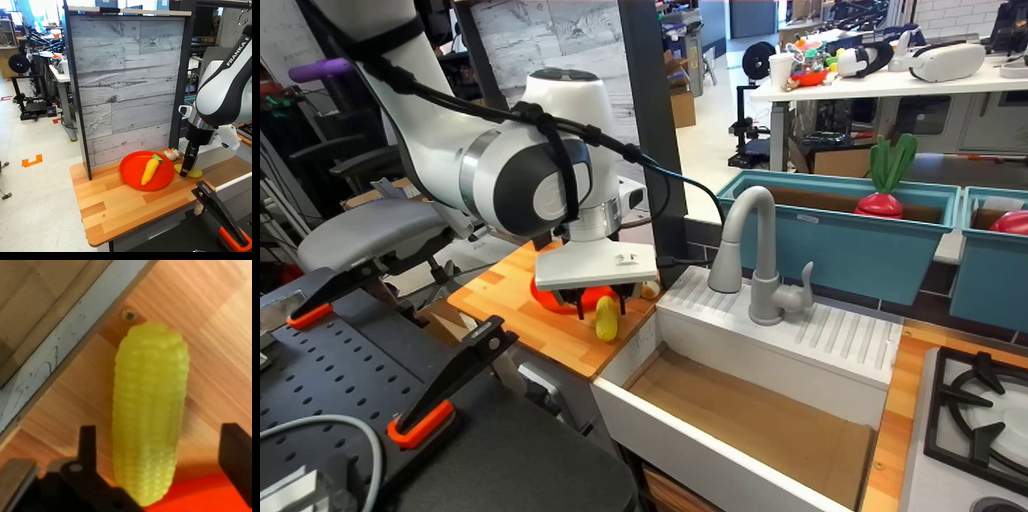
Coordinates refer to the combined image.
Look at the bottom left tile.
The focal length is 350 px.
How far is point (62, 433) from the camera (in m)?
0.177
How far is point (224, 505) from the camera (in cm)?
20.4
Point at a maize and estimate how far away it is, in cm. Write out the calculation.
Position in the image: (150, 410)
Endpoints: (112, 412), (182, 416)
Size in the image = √((182 - 112)² + (416 - 412)²) = 70 px
True size ≈ 3.1 cm
Depth = focal length × true size / size in the image = 350 × 3.1 / 70 = 15.5 cm
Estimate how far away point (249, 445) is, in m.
0.140
